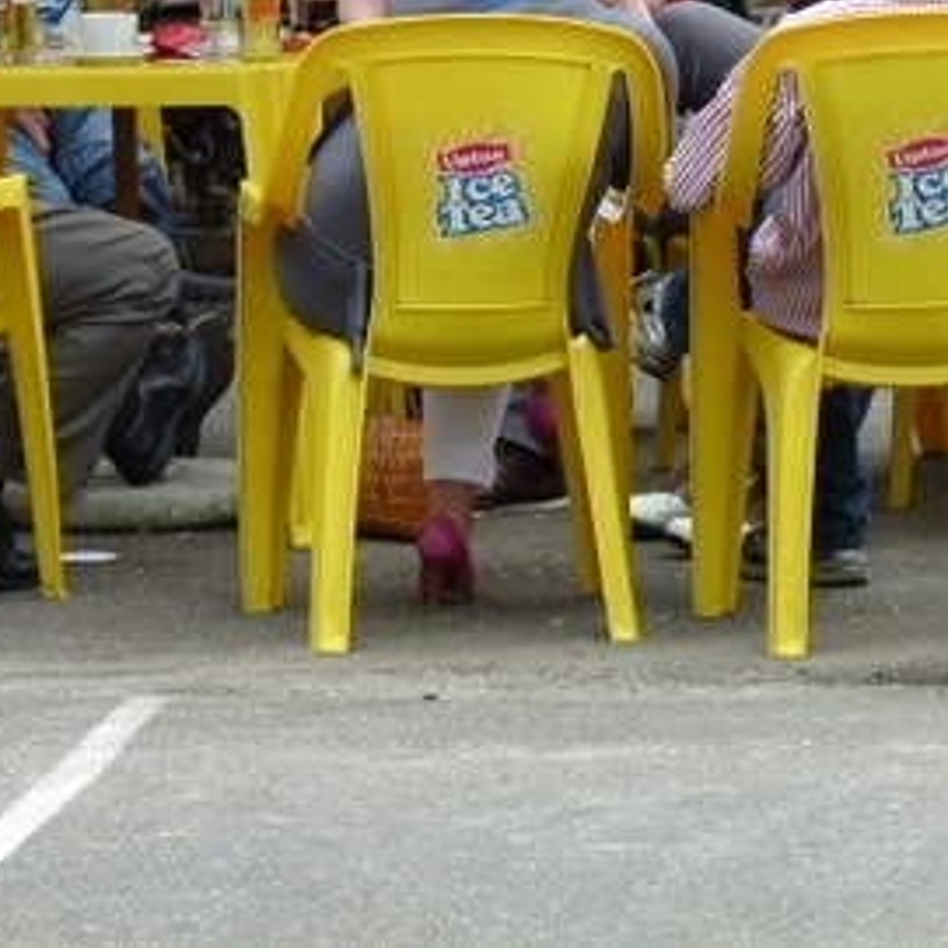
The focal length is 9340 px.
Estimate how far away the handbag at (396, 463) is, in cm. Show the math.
Edge pixels: (401, 387), (389, 540)
True size across the line of sight ≈ 23.3 cm
Size in pixels = √((401 − 389)² + (540 − 387)²) = 153 px
Distance from the camera = focal length × true size ÷ size in pixels = 9340 × 23.3 ÷ 153 = 1422.4 cm
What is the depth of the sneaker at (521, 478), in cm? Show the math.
Edge pixels: (481, 497), (566, 496)
True size across the line of sight ≈ 12.6 cm
Size in pixels = √((566 − 481)² + (497 − 496)²) = 85 px
Distance from the camera = focal length × true size ÷ size in pixels = 9340 × 12.6 ÷ 85 = 1384.5 cm
